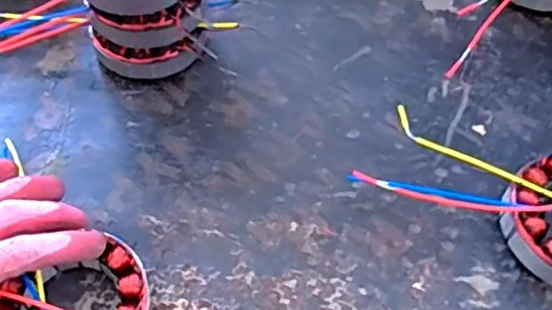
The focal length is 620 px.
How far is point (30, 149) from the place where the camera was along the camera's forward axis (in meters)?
0.421

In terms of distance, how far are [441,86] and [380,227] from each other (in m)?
0.130

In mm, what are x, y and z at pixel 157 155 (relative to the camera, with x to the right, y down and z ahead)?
(-85, 0, 428)

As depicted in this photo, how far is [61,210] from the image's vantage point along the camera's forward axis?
35.4 cm

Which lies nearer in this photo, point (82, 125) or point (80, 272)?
point (80, 272)

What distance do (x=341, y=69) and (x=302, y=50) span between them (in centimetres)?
3.5

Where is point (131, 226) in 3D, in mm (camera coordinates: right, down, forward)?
(-95, 46, 397)

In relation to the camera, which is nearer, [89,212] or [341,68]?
[89,212]

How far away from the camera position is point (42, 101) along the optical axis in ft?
1.467

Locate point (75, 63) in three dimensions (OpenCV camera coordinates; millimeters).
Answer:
(-157, -71, 466)

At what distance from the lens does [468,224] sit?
16.20 inches

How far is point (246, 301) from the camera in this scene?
376 mm

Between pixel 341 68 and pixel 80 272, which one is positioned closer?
pixel 80 272

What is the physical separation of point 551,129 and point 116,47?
1.035 feet

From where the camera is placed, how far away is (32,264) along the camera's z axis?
32.1 centimetres

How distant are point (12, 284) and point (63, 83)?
174mm

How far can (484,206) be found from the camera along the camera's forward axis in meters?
0.389

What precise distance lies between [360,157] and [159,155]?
14.0 cm

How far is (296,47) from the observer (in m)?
0.491

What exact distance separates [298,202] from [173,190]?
84 millimetres

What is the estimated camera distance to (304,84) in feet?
1.541
